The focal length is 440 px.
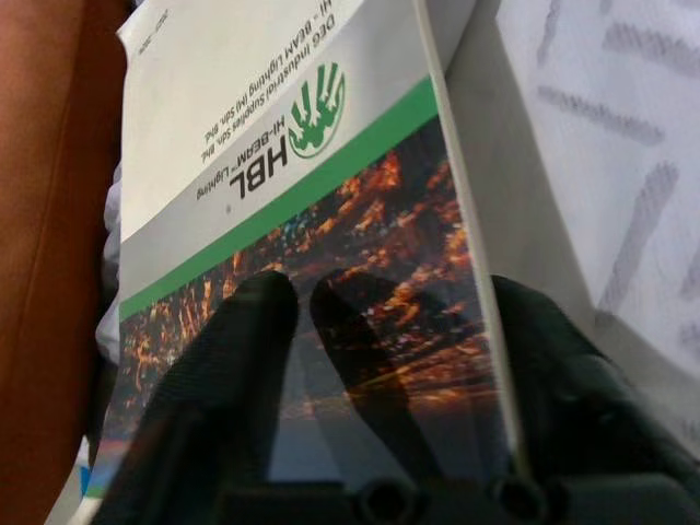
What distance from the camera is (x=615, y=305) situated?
8.7cm

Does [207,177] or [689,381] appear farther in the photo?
[207,177]

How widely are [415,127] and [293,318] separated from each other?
5.2 centimetres

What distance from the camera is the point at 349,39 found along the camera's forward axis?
11.3cm

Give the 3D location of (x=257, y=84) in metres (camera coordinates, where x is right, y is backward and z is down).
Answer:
(-0.030, -0.142, -0.056)

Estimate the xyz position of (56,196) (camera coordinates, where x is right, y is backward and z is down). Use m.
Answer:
(-0.199, -0.298, -0.043)

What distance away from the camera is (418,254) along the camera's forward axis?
0.093 meters

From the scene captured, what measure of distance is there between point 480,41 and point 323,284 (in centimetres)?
7.1

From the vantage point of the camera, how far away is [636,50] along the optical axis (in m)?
0.089

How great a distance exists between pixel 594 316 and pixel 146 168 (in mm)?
187

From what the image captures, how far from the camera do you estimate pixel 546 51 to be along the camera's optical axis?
0.102 meters

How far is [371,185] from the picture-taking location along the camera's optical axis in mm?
104

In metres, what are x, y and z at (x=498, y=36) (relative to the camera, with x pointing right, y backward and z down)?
(0.035, -0.105, -0.053)

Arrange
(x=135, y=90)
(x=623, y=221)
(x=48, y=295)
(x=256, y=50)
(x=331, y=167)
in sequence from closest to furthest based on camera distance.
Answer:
(x=623, y=221) < (x=331, y=167) < (x=256, y=50) < (x=135, y=90) < (x=48, y=295)

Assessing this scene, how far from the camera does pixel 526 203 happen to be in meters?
0.097

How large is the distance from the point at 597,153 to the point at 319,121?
67 mm

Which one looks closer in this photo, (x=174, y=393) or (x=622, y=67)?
(x=174, y=393)

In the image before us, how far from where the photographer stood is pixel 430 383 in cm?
8.9

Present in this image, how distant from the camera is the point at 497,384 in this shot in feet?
0.260

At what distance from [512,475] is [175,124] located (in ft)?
0.568

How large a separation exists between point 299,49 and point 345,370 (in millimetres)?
92

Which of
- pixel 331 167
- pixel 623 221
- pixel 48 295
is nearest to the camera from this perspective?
pixel 623 221

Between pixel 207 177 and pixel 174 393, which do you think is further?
pixel 207 177
